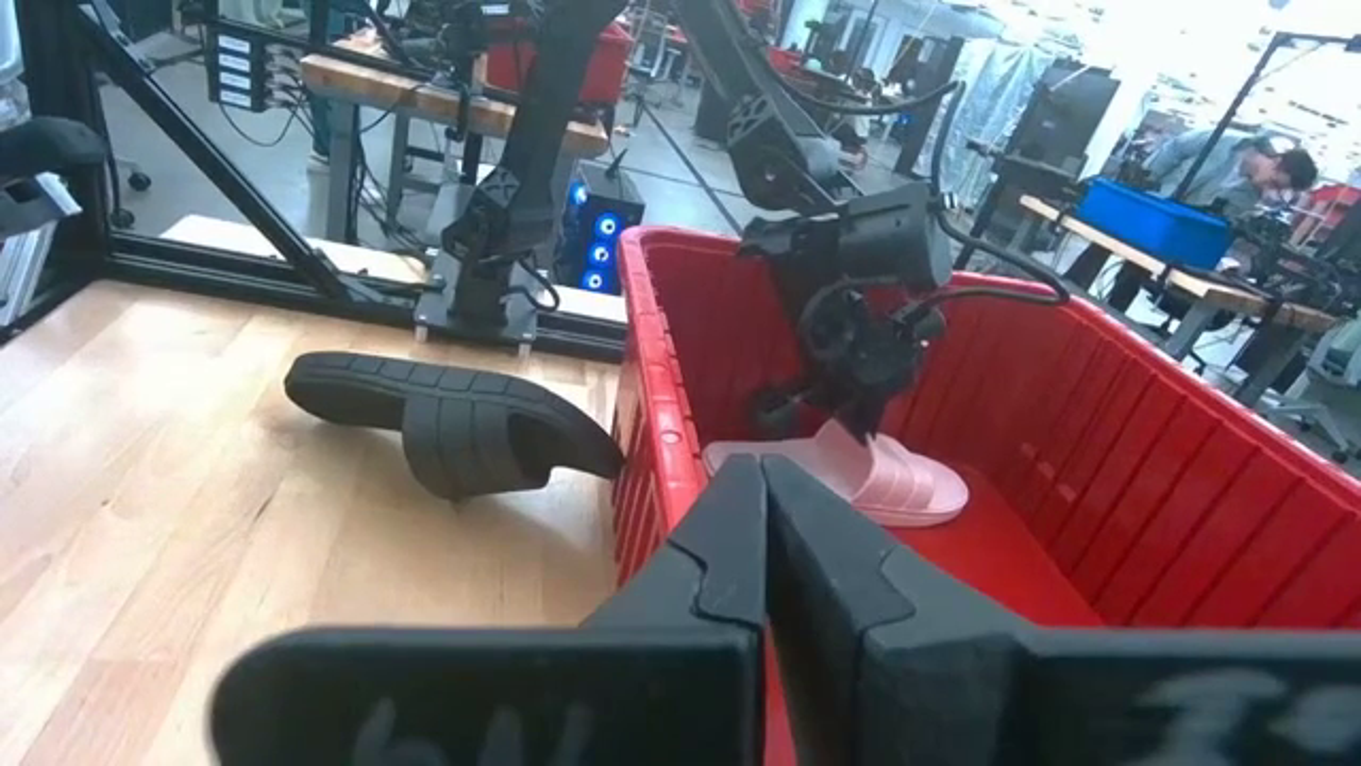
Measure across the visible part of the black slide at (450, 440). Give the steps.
Actual span ~ 9.3 cm
Opposite edges: (443, 496), (461, 369)
Span in the image = sqrt((461 - 443)**2 + (496 - 369)**2) = 128 px
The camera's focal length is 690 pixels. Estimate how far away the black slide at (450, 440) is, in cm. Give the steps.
Depth = focal length * actual span / span in the image = 690 * 9.3 / 128 = 50.1 cm
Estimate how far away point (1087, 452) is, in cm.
60.3
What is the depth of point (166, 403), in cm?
53.5
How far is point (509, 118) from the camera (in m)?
1.902
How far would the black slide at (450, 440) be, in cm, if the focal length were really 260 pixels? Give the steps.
Depth = focal length * actual span / span in the image = 260 * 9.3 / 128 = 18.9 cm
